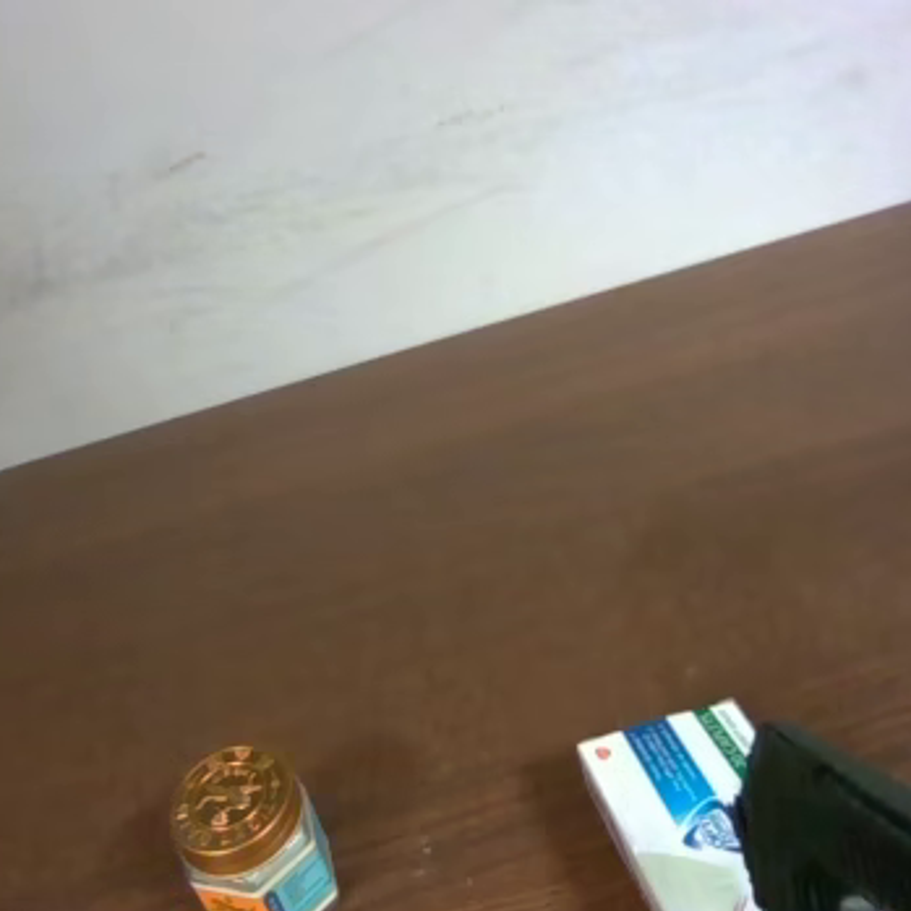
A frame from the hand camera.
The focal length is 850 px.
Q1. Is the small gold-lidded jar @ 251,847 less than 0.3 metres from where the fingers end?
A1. yes

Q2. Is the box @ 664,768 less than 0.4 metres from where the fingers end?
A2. yes

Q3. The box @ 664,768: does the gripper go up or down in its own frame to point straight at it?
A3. down

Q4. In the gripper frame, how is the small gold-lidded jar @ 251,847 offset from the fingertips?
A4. 0.024 metres left / 0.124 metres down / 0.094 metres forward

